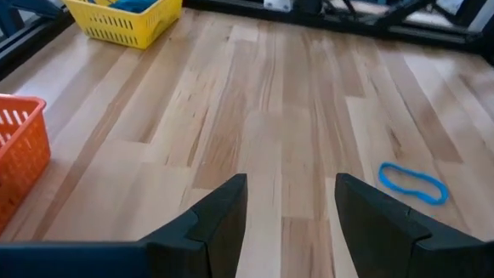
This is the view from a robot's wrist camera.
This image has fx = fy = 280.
<question>Turned upside down by a half turn, would the image show the orange basket at (23, 150) in its right half?</question>
<answer>yes</answer>
<question>Does the yellow basket at (119, 26) come after or before the image centre in a left-to-right scan?</question>
<answer>before</answer>
